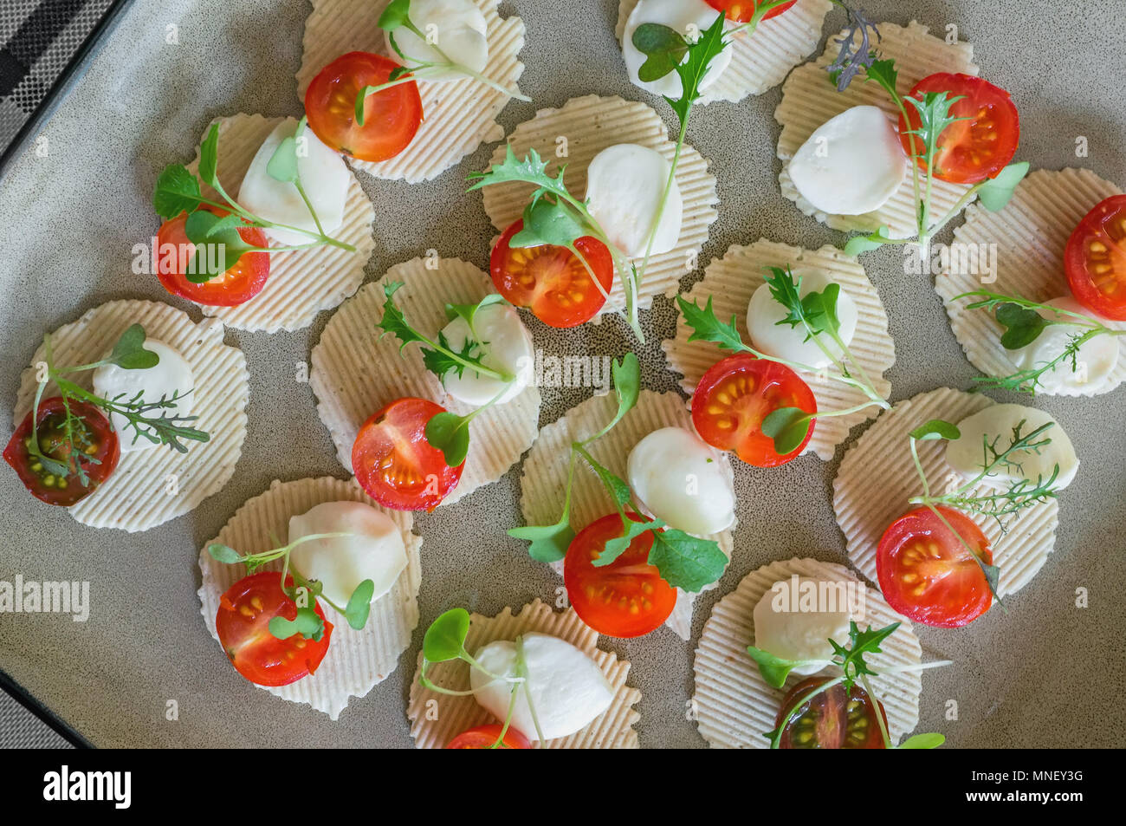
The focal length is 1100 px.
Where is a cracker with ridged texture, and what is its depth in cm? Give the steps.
Location: (397, 375)
Opposite edges: (342, 305), (516, 461)
Apparent size = sqrt((516 - 342)^2 + (461 - 305)^2) = 234 px
Real size: about 5.3 cm
Distance = focal length * real size / apparent size = 1100 * 5.3 / 234 = 24.9 cm
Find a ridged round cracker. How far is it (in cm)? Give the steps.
Location: (611, 458)
Opposite edges: (567, 413), (691, 629)
Apparent size = sqrt((691 - 567)^2 + (629 - 413)^2) = 249 px
Real size: about 5.7 cm
Distance = focal length * real size / apparent size = 1100 * 5.7 / 249 = 25.2 cm
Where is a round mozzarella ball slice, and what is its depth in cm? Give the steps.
Location: (545, 686)
Opposite edges: (471, 669), (611, 700)
Apparent size = sqrt((611 - 471)^2 + (700 - 669)^2) = 143 px
Real size: about 3.2 cm
Distance = focal length * real size / apparent size = 1100 * 3.2 / 143 = 24.6 cm
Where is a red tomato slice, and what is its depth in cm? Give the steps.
Location: (747, 406)
Opposite edges: (693, 406), (817, 406)
Apparent size = 817 - 693 = 124 px
Real size: about 2.7 cm
Distance = focal length * real size / apparent size = 1100 * 2.7 / 124 = 24.0 cm
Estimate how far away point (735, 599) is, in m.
0.252
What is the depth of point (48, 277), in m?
0.247
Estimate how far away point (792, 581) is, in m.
0.250
